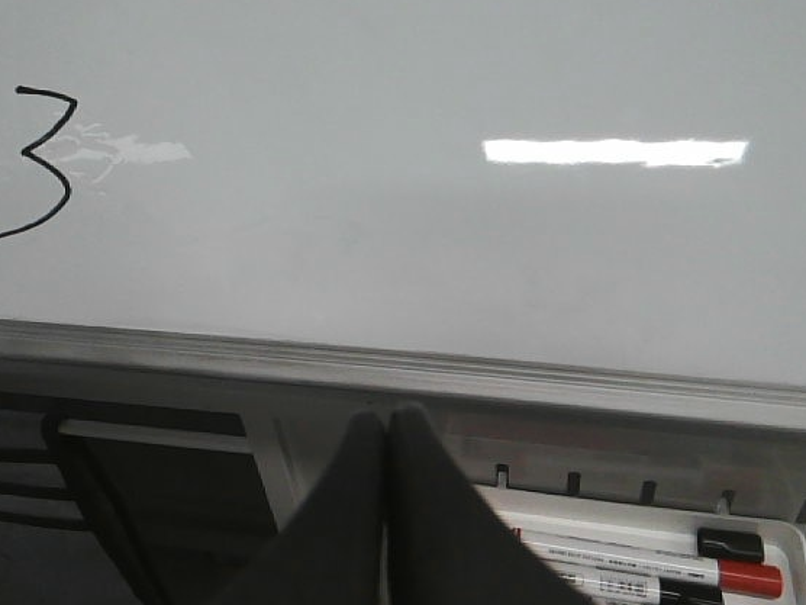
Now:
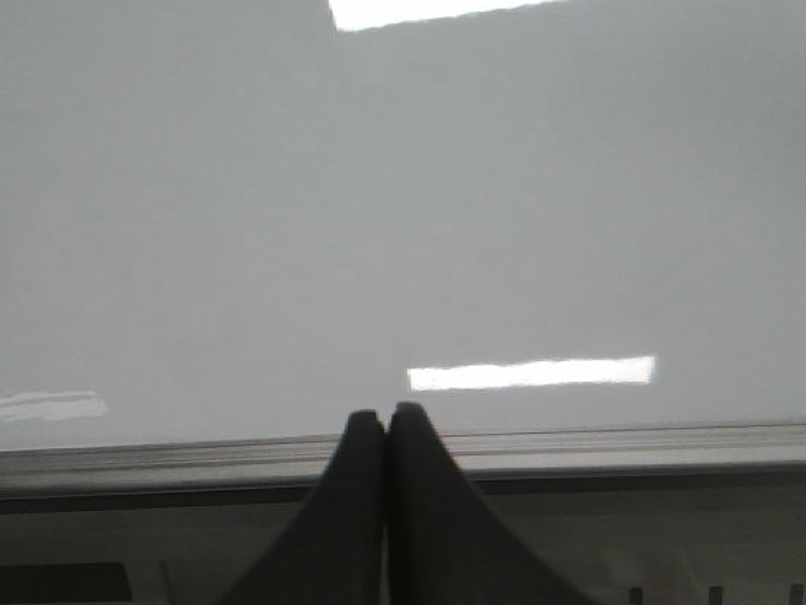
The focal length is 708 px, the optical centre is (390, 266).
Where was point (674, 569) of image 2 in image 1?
[774, 481]
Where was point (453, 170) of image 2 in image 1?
[613, 71]
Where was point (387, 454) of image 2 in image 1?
on the gripper
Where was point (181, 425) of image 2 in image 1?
[297, 324]
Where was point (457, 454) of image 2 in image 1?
[577, 388]
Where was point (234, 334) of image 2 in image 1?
[350, 239]
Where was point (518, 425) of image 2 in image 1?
[647, 366]
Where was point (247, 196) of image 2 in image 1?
[366, 84]
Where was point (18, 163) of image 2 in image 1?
[112, 21]
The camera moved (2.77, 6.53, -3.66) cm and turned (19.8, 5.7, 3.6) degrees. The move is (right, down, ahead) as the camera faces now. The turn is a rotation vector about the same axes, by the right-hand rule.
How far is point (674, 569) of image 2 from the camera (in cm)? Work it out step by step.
Same point in image 1: (774, 481)
Lens distortion: small
Without the rotation = (774, 481) rotated by (-19.8, -5.7, -3.6) degrees = (767, 743)
Parallax in y = 743 - 569 = 174 px
Pixels from centre = 743 - 266 = 477 px
Depth = (focal length * move down - pixels from centre * move ahead) / parallax = (708 * 6.53 - 477 * (-3.66)) / 174 = (4623.24 - (-1745.82)) / 174 = 6369.06 / 174 = 36.6 cm
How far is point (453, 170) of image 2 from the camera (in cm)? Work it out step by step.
Same point in image 1: (613, 71)
Lens distortion: small
Without the rotation = (613, 71) rotated by (-19.8, -5.7, -3.6) degrees = (526, 312)
Parallax in y = 312 - 170 = 142 px
Pixels from centre = 312 - 266 = 46 px
Depth = (focal length * move down - pixels from centre * move ahead) / parallax = (708 * 6.53 - 46 * (-3.66)) / 142 = (4623.24 - (-168.36)) / 142 = 4791.6 / 142 = 33.7 cm
